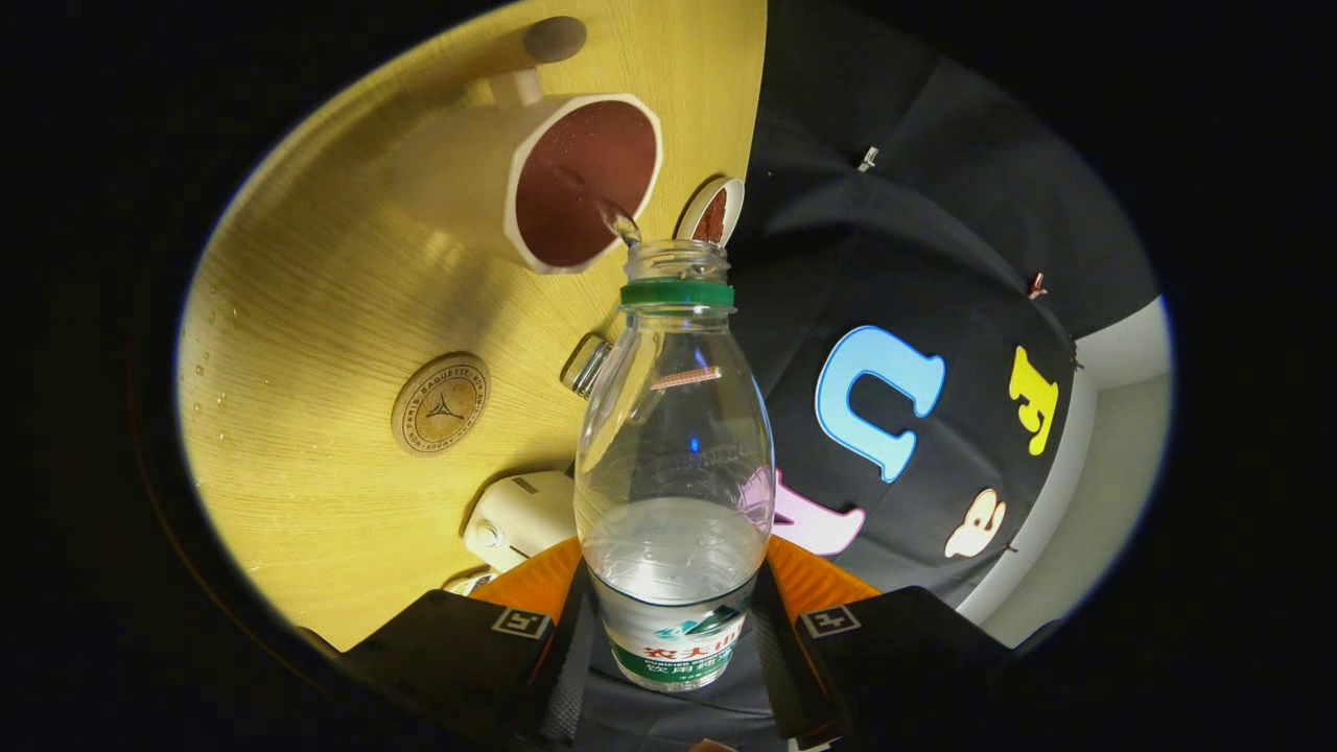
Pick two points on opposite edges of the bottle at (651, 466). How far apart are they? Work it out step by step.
Physical size ~ 5.8 cm
Endpoints: (576, 466), (774, 466)
Apparent size = 774 - 576 = 198 px
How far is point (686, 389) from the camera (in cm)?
8.7
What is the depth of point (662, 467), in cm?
8.5
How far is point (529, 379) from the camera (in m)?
0.328
